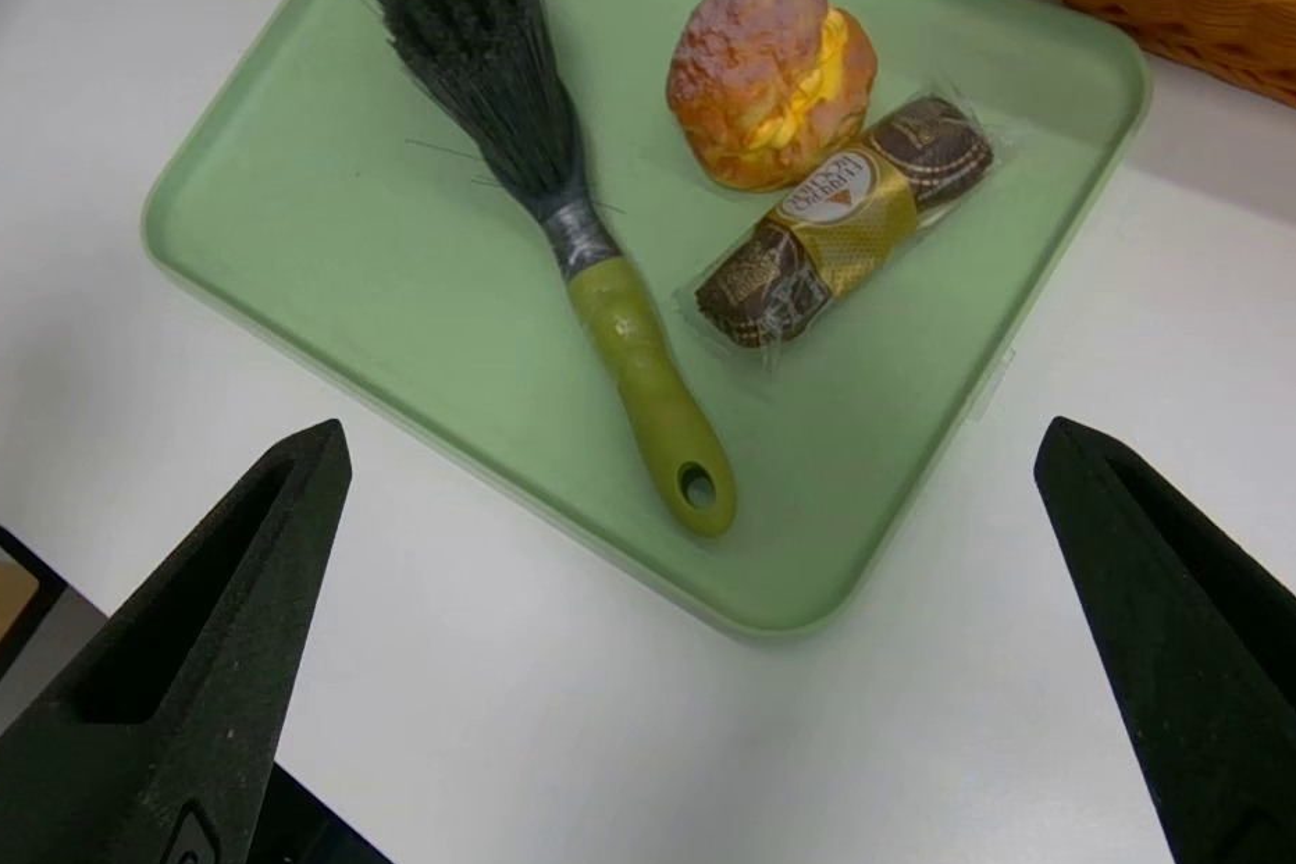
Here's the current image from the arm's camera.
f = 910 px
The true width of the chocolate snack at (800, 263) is 4.0 cm.
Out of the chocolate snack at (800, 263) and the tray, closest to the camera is the chocolate snack.
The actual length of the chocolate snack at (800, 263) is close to 11.3 cm.
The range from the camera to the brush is 32.0 cm.
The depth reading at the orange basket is 29.6 cm.
